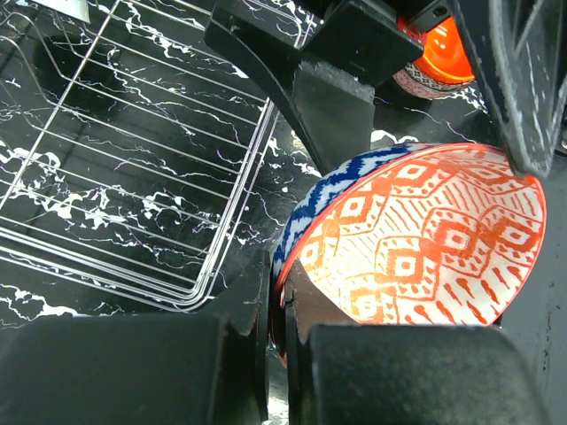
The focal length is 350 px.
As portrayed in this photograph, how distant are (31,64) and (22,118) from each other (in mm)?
64

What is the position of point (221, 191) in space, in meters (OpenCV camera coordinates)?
(-0.070, -0.027, 0.382)

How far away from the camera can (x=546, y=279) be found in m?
0.429

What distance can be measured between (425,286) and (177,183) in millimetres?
287

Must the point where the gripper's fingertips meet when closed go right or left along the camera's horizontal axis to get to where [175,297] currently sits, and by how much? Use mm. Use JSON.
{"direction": "left", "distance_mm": 109}

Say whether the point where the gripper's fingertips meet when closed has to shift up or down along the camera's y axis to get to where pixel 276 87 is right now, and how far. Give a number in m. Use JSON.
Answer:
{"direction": "up", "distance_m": 0.085}

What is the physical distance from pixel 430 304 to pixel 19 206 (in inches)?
15.06

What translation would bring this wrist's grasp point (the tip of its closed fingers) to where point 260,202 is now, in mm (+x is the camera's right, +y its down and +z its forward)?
(-26, -34, 238)

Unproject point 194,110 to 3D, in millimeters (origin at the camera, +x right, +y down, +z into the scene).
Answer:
(-104, -121, 396)

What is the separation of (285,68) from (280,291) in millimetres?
120

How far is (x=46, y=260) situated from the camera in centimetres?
33.6

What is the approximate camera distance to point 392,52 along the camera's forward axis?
17.4 cm

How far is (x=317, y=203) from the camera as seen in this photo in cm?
10.9

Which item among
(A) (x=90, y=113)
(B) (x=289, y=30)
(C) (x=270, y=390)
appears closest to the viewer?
(C) (x=270, y=390)

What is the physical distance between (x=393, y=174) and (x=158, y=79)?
340mm

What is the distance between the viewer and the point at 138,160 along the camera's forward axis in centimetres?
37.3

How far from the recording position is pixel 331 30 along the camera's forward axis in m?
0.167

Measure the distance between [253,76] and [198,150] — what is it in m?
0.219

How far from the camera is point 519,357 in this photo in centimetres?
3.2

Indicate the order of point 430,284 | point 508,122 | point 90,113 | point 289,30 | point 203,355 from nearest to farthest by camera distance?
point 203,355 → point 508,122 → point 430,284 → point 90,113 → point 289,30

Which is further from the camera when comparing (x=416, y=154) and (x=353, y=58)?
(x=353, y=58)

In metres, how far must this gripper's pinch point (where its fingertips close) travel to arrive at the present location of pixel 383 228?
0.057

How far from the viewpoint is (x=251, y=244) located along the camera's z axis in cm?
37.6

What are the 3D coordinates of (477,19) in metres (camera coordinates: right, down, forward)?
(0.053, -0.054, 0.094)

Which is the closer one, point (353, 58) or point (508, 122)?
point (508, 122)

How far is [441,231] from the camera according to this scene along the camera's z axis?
0.166 metres

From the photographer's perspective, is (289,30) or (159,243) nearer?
(159,243)
